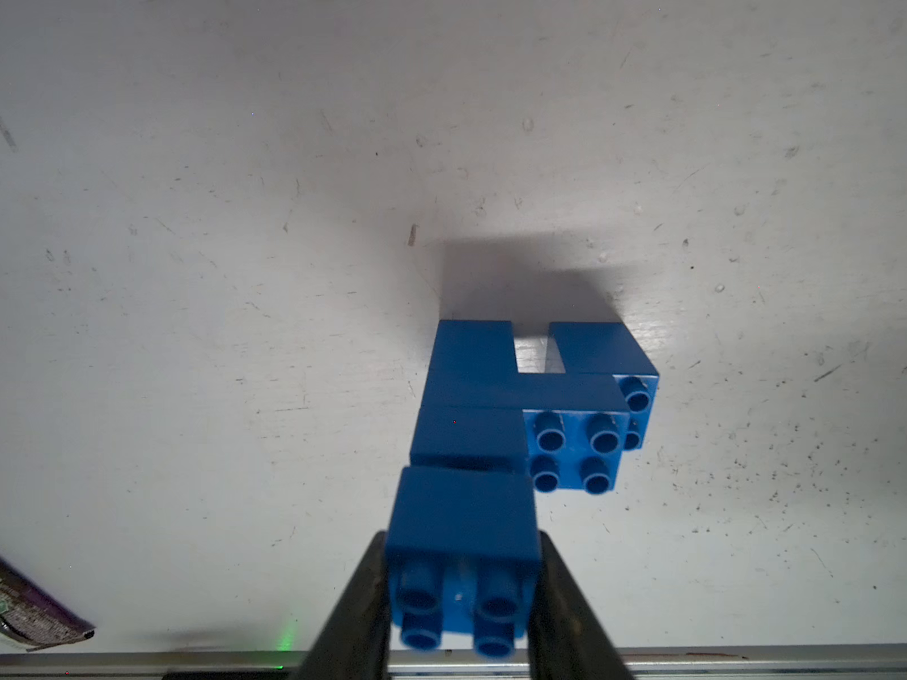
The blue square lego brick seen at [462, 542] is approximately 3.1 cm in width.
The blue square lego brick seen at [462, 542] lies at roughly 7.7 cm from the camera.
